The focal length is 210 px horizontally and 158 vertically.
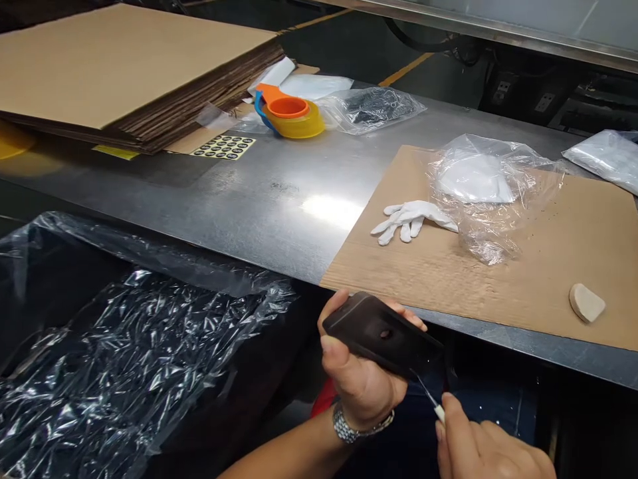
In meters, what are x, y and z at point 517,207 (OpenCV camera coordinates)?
(0.352, -0.083, 0.291)

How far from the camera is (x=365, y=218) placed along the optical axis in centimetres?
38.2

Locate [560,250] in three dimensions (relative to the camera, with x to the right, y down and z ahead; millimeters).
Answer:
(393, 28, 232)

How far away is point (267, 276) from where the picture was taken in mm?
445

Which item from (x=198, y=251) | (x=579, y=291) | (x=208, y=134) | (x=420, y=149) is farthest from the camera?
(x=208, y=134)

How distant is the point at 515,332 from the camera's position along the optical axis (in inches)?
8.55

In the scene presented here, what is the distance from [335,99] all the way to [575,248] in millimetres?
651

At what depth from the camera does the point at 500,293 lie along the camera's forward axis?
24.3 centimetres

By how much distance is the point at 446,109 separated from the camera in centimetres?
49.1

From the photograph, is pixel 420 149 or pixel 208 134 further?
pixel 208 134

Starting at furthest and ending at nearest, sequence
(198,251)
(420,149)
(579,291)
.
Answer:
1. (198,251)
2. (420,149)
3. (579,291)

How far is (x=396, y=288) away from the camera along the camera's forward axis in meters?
0.31

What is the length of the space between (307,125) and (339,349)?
566mm

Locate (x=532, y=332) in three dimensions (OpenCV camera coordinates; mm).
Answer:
(282, 182, 206)

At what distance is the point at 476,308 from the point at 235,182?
1.715ft

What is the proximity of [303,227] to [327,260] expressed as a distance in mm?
92

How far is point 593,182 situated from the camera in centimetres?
25.8

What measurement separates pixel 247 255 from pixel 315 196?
171 mm

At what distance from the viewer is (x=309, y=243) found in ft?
1.31

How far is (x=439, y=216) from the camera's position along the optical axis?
1.036 ft

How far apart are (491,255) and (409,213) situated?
0.17 metres

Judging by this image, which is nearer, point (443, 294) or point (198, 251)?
point (443, 294)
